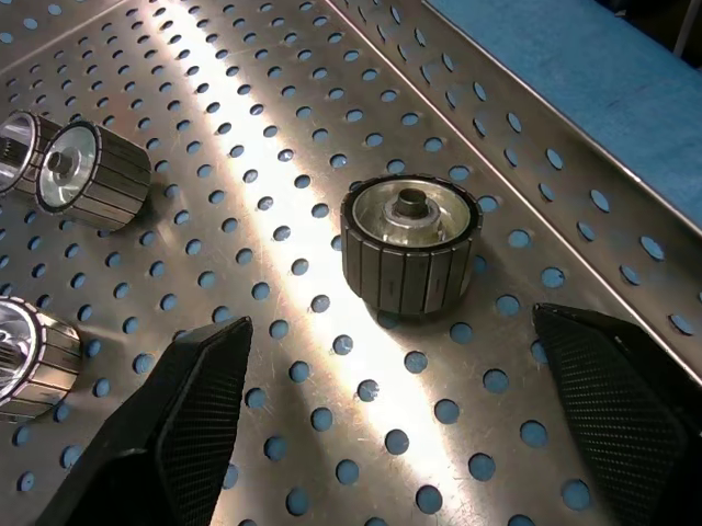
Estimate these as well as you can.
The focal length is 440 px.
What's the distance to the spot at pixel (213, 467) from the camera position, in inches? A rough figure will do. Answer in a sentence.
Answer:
The spot at pixel (213, 467) is at a depth of 3 in.
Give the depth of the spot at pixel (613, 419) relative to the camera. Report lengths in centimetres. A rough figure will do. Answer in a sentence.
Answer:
The camera sees the spot at pixel (613, 419) at a depth of 7 cm.
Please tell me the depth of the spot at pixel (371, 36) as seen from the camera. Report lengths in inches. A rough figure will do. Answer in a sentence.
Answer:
Along the camera's viewing axis, the spot at pixel (371, 36) is 7 in out.
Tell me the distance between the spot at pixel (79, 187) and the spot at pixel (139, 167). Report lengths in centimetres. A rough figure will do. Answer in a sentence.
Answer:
As the crow flies, the spot at pixel (79, 187) to the spot at pixel (139, 167) is 2 cm.
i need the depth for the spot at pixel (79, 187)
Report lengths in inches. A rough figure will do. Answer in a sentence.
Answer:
Looking through the camera, the spot at pixel (79, 187) is about 6 in away.
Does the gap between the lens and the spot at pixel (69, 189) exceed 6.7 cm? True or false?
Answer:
true
